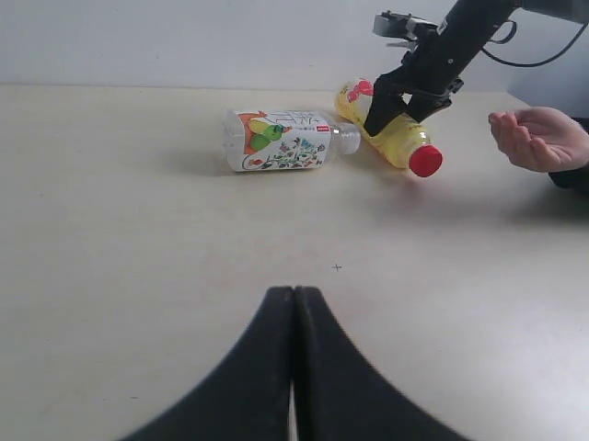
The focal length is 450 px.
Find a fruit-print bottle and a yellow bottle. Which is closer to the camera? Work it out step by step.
Fruit-print bottle: at (282, 140), depth ≈ 52.7 cm
Yellow bottle: at (403, 142), depth ≈ 59.9 cm
Compare the depths: 52.7 < 59.9
Closer to the camera: fruit-print bottle
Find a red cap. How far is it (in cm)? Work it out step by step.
Pixel: (426, 160)
Endpoints: (414, 172), (437, 150)
Apparent span = √((437 − 414)² + (172 − 150)²) = 32 px
Physical span ≈ 4.1 cm
Distance = focal length × physical span / apparent span = 450 × 4.1 / 32 = 57.7 cm
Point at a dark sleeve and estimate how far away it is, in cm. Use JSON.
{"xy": [575, 179], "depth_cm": 57.9}
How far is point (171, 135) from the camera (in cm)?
56.8
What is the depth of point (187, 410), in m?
0.07
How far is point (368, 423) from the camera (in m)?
0.06
